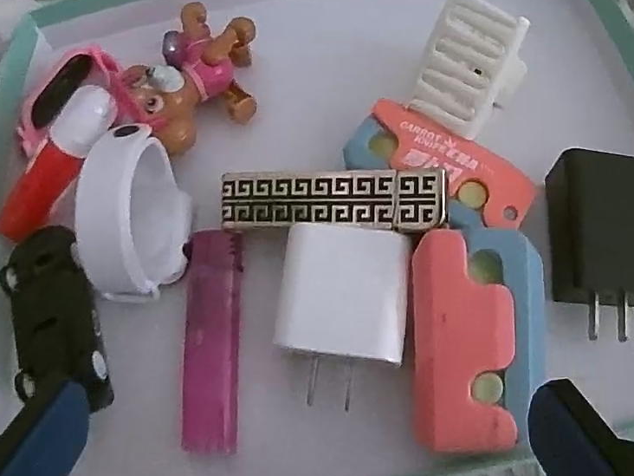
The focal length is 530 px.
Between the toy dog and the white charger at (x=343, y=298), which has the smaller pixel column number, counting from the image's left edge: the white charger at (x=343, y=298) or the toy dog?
The toy dog
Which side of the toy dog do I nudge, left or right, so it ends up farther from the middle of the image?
Right
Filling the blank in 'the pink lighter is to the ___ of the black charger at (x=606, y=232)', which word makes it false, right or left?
Right
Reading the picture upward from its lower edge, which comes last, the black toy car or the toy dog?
The toy dog
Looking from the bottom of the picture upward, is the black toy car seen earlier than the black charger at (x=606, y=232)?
Yes
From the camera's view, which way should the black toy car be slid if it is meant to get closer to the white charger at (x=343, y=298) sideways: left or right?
Right
